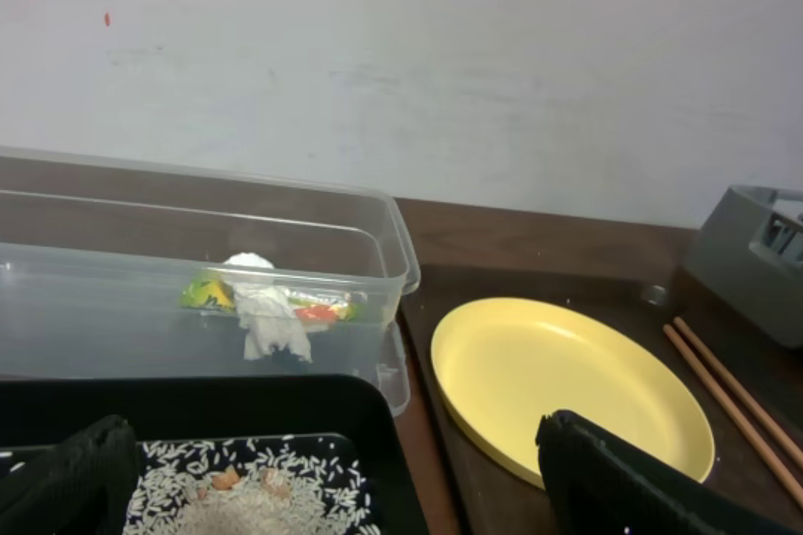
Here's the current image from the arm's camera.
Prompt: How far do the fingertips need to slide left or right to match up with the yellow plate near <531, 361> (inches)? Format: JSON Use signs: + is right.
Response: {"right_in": 5.9}

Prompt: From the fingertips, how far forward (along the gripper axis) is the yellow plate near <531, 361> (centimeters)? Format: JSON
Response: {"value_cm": 22.9}

